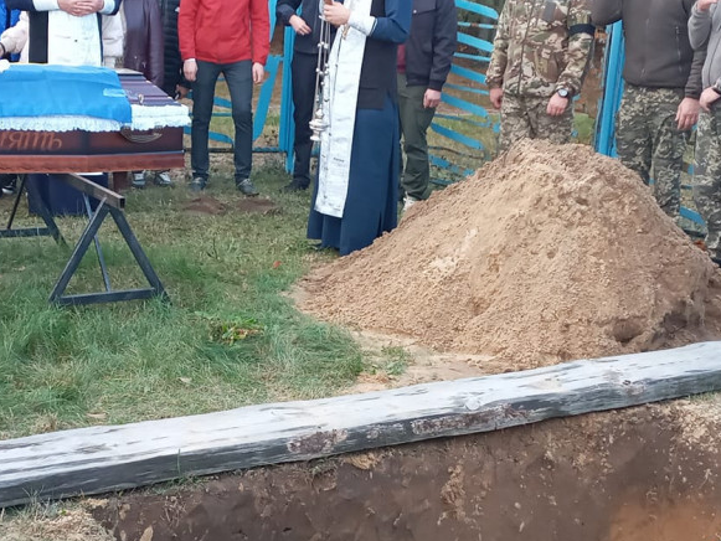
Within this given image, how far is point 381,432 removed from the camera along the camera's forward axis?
4.19 m

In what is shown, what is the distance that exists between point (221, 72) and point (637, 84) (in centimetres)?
300

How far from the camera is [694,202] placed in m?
6.85

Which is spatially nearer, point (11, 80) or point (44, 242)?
point (11, 80)

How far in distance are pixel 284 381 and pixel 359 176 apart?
2.14 m

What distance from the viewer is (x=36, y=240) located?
682 cm

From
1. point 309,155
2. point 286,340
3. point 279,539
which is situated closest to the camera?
point 279,539

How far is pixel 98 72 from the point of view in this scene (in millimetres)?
5715

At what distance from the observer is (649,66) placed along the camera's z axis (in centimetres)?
698

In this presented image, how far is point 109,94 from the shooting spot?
5.64 metres

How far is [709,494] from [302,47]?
525cm

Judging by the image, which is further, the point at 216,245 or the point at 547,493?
the point at 216,245

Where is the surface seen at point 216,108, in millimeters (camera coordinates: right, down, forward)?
(-1267, -1423, 10972)

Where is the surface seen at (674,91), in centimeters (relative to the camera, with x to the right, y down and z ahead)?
(173, -99, 698)

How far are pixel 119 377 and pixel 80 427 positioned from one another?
0.57 m

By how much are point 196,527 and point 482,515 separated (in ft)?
3.56

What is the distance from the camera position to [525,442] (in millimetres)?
4537

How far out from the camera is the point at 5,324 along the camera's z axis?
5.18 m

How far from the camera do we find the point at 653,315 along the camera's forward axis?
546 cm

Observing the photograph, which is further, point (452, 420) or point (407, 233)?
point (407, 233)

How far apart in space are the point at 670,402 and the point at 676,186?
2.56m

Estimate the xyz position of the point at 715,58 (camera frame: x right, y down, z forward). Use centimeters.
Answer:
(179, -107, 641)

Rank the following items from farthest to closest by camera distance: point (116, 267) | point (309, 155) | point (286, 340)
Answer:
point (309, 155)
point (116, 267)
point (286, 340)
